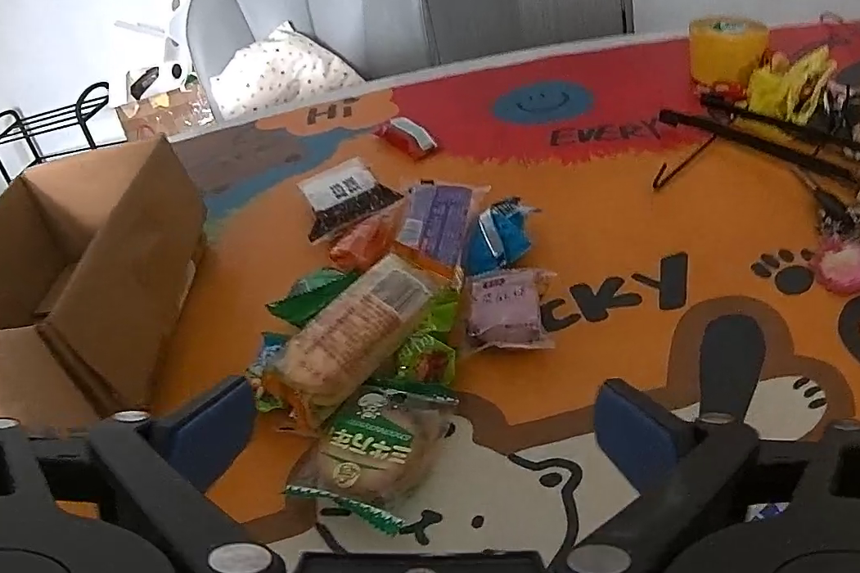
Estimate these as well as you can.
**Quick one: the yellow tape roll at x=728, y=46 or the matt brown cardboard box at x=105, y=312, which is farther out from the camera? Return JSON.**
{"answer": "yellow tape roll"}

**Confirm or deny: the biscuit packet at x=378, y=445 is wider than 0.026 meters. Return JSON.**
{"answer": true}

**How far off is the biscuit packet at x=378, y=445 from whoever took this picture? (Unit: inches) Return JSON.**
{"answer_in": 10.3}

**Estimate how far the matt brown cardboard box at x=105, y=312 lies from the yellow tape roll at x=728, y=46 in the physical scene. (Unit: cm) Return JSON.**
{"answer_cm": 51.5}

